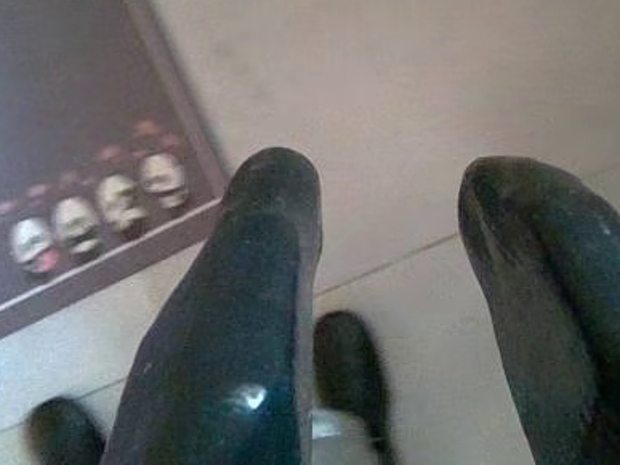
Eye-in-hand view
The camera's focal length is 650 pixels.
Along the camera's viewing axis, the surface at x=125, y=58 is 66.2 centimetres out.
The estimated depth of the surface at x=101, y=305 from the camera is 65.0 centimetres.
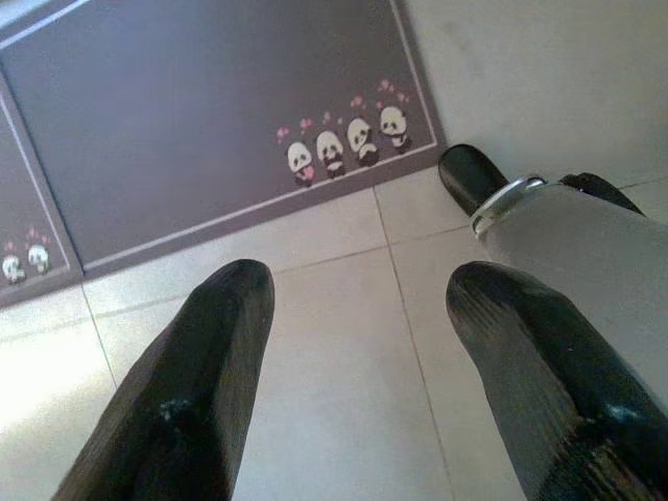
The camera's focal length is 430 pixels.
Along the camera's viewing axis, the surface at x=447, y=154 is 59.2 centimetres out.
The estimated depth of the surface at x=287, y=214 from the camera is 65.9 centimetres.
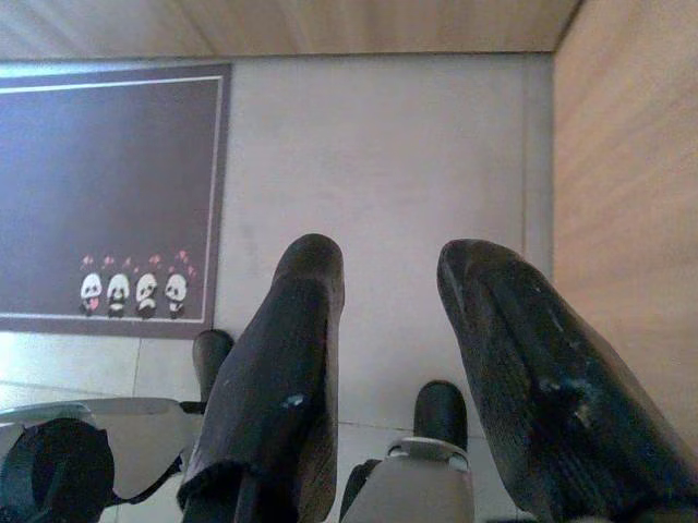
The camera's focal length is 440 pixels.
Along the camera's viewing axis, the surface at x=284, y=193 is 67.5 centimetres out.
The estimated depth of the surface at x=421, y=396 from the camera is 60.0 centimetres.
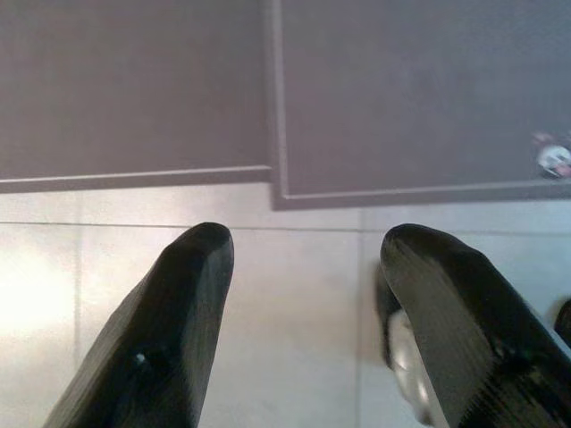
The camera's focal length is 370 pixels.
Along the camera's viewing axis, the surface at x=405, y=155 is 63.8 centimetres out.
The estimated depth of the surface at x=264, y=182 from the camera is 68.7 centimetres.
